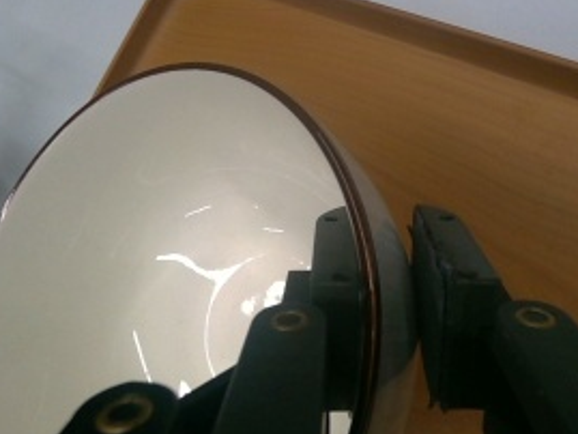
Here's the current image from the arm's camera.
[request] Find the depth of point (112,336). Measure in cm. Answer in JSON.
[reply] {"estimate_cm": 15.0}
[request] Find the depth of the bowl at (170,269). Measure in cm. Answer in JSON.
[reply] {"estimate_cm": 14.6}
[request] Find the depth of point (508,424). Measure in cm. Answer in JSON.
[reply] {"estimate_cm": 6.0}
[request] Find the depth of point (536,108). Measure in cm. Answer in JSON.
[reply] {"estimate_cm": 16.9}
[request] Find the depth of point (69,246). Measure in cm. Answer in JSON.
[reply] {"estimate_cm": 13.7}
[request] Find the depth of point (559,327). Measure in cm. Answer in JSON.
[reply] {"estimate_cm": 6.0}
